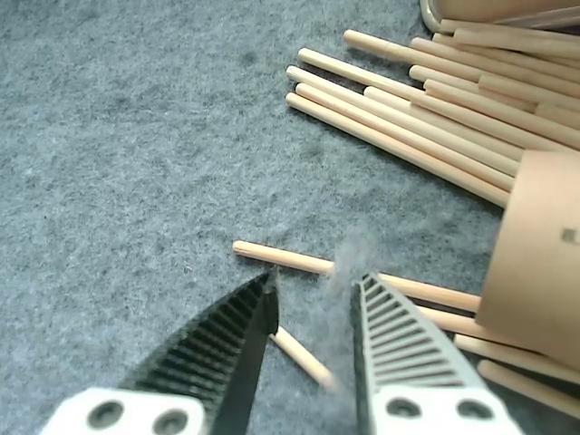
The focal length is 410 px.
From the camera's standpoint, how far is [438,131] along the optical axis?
16.1 cm

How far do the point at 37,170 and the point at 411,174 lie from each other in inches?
7.14

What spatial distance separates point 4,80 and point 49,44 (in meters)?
0.03

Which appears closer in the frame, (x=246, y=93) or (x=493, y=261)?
(x=493, y=261)

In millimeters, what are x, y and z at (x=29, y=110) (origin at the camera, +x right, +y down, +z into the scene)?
(-140, -58, 221)

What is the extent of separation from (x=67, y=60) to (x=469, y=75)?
20.6cm

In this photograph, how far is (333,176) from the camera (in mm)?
171

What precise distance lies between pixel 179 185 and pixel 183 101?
0.04m

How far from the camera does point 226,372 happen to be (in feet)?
0.29

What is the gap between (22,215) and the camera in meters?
0.20

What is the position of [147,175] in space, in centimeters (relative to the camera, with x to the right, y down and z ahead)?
(-6.6, -2.0, 19.2)

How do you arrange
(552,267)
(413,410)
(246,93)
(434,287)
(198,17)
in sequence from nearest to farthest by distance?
1. (413,410)
2. (552,267)
3. (434,287)
4. (246,93)
5. (198,17)

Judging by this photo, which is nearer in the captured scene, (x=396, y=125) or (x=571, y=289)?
(x=571, y=289)

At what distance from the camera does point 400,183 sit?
0.16 metres

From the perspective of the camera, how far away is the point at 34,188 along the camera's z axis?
0.20 meters

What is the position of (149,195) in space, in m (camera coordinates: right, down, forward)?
(-0.064, -0.010, 0.188)

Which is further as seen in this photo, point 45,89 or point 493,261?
point 45,89

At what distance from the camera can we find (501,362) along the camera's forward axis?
0.14 meters

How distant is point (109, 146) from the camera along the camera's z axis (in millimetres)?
202

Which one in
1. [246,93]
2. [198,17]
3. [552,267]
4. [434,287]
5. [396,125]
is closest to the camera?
[552,267]

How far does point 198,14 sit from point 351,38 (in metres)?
0.09

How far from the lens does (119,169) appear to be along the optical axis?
0.20m

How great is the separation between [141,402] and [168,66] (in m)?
0.18
